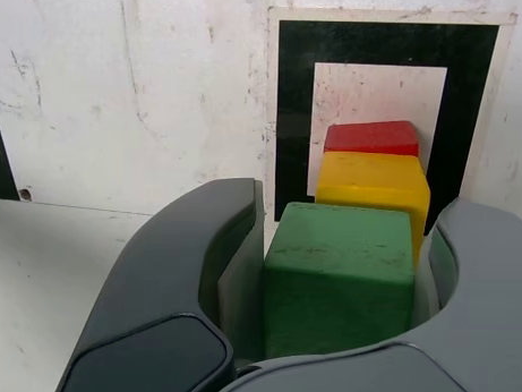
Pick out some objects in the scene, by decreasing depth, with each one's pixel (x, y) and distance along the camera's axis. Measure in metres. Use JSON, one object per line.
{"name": "red block", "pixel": [390, 137], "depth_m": 0.196}
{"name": "yellow block", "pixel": [396, 182], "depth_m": 0.155}

